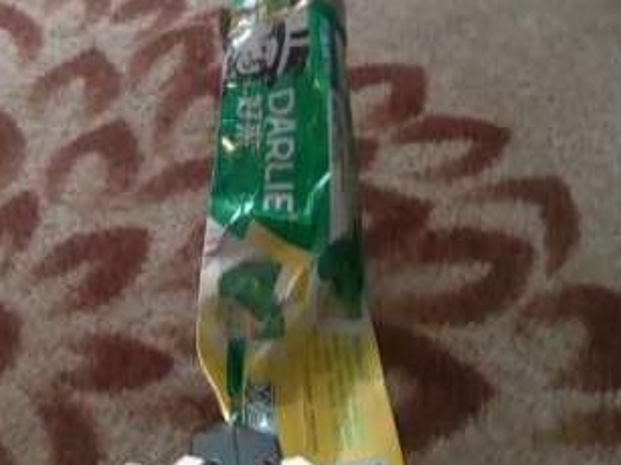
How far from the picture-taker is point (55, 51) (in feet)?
1.29

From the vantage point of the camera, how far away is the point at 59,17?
16.61 inches

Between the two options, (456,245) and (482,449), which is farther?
(456,245)

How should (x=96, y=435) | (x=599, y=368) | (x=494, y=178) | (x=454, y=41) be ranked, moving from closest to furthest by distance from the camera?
(x=96, y=435), (x=599, y=368), (x=494, y=178), (x=454, y=41)

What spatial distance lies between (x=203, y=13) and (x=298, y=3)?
0.476ft

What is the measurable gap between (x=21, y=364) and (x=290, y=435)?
105 millimetres

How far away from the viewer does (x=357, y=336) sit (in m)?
0.26

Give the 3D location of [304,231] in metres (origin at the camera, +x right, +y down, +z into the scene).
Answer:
(-0.004, 0.000, 0.270)

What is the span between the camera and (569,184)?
35.8 cm

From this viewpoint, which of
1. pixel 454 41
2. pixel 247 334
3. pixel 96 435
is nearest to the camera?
pixel 96 435

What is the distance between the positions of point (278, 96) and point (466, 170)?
0.11 metres

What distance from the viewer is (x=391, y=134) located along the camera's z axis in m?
0.37

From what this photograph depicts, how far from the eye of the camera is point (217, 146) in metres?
0.30

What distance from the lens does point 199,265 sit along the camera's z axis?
0.943ft

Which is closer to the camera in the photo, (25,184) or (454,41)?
(25,184)

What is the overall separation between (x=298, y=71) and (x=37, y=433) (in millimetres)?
164

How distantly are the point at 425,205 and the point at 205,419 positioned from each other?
0.15m

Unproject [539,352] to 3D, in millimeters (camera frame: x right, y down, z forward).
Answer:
(88, 36, 280)

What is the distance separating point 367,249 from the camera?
30.9 centimetres

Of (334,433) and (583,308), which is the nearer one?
(334,433)

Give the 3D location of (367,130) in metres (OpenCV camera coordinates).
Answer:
(0.029, -0.042, 0.374)

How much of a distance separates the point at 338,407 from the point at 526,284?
0.11 m

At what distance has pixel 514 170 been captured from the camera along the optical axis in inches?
14.26
